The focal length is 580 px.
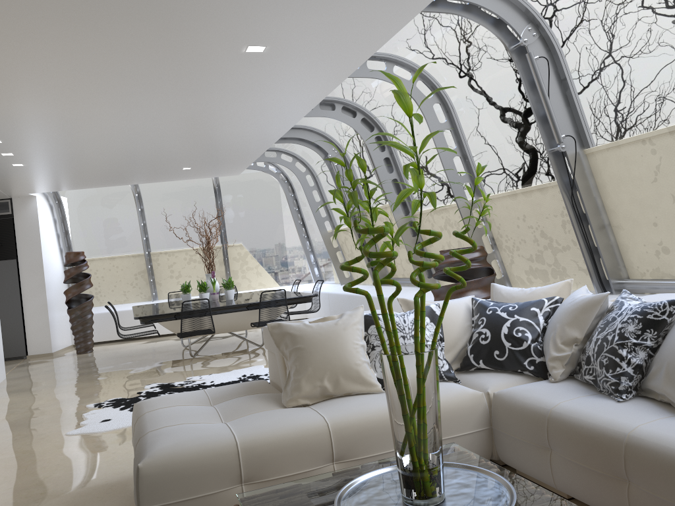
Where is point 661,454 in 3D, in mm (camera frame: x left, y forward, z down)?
(-1212, 2186, 756)

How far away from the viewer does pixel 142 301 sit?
39.8ft

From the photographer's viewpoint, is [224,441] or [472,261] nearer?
[224,441]

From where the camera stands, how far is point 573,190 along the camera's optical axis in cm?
477

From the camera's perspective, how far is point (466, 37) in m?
5.21

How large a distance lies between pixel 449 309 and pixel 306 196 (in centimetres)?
689

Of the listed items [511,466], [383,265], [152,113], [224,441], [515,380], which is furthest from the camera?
[152,113]

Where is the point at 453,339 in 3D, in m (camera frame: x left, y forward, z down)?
(-0.74, 3.71, 0.55)

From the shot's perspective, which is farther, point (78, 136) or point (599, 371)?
point (78, 136)

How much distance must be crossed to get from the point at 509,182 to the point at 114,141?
180 inches

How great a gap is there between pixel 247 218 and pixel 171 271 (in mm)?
1915

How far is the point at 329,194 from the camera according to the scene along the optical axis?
403 inches

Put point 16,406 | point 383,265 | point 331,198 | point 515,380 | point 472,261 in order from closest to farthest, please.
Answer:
point 383,265, point 515,380, point 472,261, point 16,406, point 331,198

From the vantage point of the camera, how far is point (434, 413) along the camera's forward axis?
1959mm

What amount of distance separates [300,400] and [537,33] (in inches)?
133

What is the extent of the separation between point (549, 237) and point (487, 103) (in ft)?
4.61

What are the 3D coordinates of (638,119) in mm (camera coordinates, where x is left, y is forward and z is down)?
(-2169, 4214, -962)

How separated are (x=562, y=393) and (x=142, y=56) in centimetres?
364

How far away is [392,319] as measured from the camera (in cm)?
212

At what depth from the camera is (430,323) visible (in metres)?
3.62

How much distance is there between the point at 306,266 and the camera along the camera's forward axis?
12.5 metres

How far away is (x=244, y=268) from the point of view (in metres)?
12.2

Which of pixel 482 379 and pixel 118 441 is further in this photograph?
pixel 118 441
